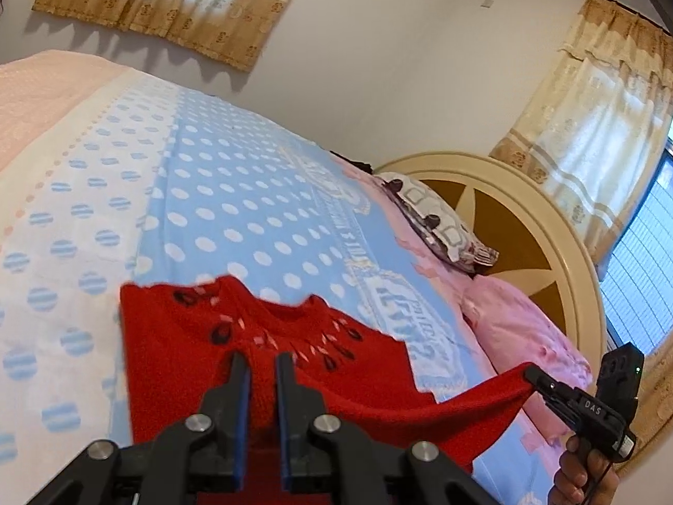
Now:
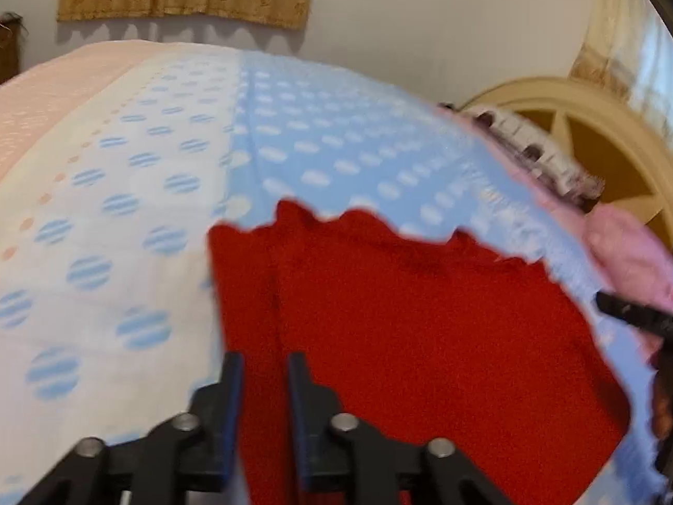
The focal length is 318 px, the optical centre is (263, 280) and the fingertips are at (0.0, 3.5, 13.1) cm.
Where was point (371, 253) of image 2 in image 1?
[235, 314]
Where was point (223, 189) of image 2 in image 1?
[135, 248]
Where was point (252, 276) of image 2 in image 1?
[147, 319]
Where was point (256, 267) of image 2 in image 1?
[150, 313]
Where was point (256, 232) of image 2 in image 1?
[153, 289]
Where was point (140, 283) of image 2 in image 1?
[75, 311]
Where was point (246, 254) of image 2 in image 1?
[144, 304]
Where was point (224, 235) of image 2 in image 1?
[130, 291]
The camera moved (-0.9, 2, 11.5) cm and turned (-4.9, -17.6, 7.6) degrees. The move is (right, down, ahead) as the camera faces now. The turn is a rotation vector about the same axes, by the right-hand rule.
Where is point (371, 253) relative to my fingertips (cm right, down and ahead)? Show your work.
Same point in image 1: (235, 314)
Lens distortion: too large to triangulate
Depth ≈ 22.3 cm
Right of the camera ≈ 7.9 cm
Down from the camera ≈ -2.0 cm
Offset = (right, down, depth) - fingertips = (7.9, -2.0, 22.3) - (0.0, 3.5, 13.1) = (7.9, -5.5, 9.2) cm
Would closing now pinch that exact spot? no
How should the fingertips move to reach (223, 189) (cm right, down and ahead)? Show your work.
Same point in image 1: (135, 248)
Lens distortion: small
Without the rotation = (135, 248) rotated by (4.9, 17.6, -7.6) degrees = (233, 233)
Shift in y = 233 - 189 = 44 px
Pixels from centre = 233 - 280 = -47 px
Depth = (focal length · move down - pixels from centre · move ahead) / shift = (318 · 2 - (-47) · 11.5) / 44 = (636 - (-540.5)) / 44 = 1176.5 / 44 = 26.7 cm
Right of the camera ≈ -3.5 cm
Down from the camera ≈ -8.0 cm
Offset = (right, down, depth) - fingertips = (-3.5, -8.0, 26.7) - (0.0, 3.5, 13.1) = (-3.5, -11.5, 13.6) cm
Would closing now pinch that exact spot? no
